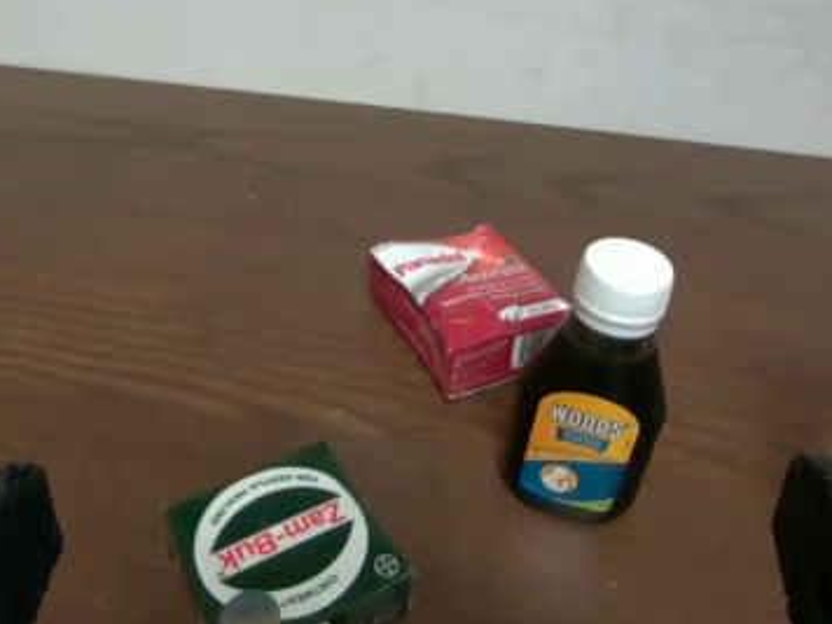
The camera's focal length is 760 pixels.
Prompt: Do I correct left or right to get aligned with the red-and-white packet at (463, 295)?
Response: right

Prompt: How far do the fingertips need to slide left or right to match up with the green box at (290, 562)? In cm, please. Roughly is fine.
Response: 3 cm to the left

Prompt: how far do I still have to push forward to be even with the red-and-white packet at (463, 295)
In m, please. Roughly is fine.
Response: 0.23 m

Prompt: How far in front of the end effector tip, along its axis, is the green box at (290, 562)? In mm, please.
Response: 98 mm

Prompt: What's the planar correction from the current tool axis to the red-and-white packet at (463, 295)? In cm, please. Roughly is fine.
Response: 3 cm to the right / 11 cm down

